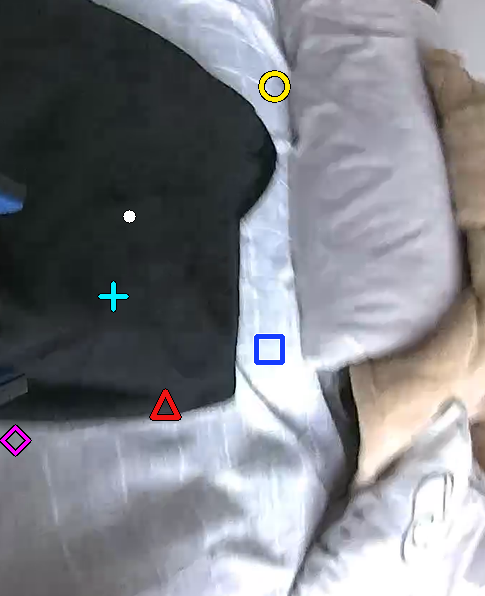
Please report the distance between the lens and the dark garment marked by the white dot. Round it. The distance from the camera to the dark garment marked by the white dot is 0.23 m.
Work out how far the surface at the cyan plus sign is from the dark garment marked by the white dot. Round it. The straight-line distance between the surface at the cyan plus sign and the dark garment marked by the white dot is 0.05 m.
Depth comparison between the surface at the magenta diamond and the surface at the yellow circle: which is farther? Of the surface at the magenta diamond and the surface at the yellow circle, the camera is farther from the surface at the yellow circle.
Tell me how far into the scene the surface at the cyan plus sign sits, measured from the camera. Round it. The surface at the cyan plus sign is at a depth of 0.21 m.
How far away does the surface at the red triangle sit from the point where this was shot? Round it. The estimated depth of the surface at the red triangle from the camera is 0.26 m.
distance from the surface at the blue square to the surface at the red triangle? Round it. Straight-line distance, the surface at the blue square to the surface at the red triangle: 0.26 m.
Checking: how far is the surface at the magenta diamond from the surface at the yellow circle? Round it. A straight line from the surface at the magenta diamond to the surface at the yellow circle would be 0.56 m long.
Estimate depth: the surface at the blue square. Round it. The camera is separated from the surface at the blue square by 0.50 m.
